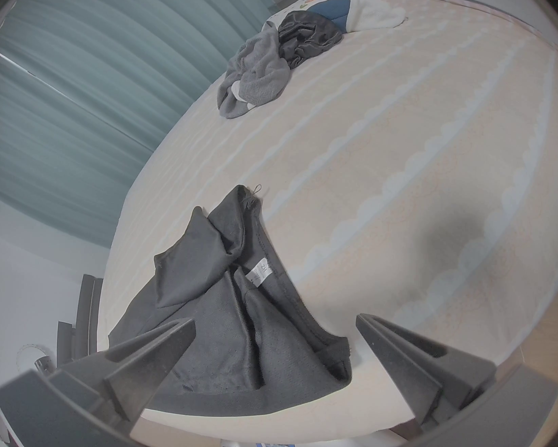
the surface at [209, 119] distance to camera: 479 millimeters
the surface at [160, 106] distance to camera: 1099 millimeters
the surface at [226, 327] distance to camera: 144 millimeters
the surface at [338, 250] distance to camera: 132 millimeters
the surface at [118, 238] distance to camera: 728 millimeters
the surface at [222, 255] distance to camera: 168 millimeters
